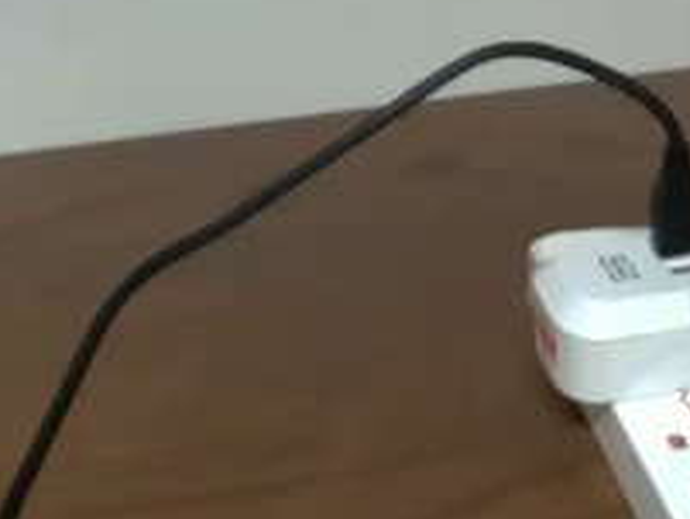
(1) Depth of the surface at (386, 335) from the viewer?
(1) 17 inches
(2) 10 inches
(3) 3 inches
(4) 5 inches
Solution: 1
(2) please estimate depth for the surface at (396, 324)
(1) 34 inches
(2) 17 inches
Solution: 2
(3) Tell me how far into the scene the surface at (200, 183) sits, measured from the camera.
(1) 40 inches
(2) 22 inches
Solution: 2
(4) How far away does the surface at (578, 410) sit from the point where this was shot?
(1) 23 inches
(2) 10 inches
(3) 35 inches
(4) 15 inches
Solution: 4
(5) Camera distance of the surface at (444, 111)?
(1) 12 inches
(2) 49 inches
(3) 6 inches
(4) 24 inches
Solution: 4
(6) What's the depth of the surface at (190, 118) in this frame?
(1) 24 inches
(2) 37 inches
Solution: 1
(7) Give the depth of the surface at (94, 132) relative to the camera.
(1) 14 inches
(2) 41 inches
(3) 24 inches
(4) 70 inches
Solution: 3
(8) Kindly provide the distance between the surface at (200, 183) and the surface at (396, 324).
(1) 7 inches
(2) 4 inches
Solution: 1
